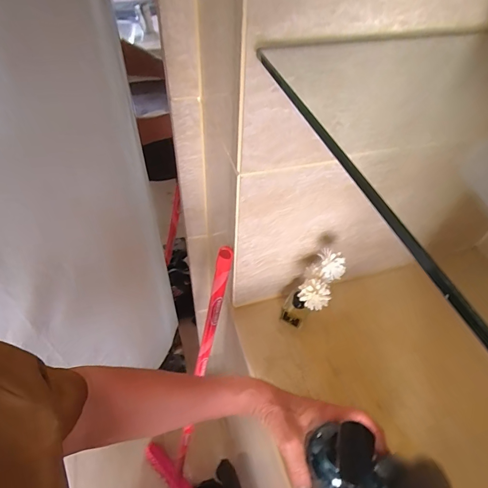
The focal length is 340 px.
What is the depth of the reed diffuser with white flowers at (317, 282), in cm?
50.8
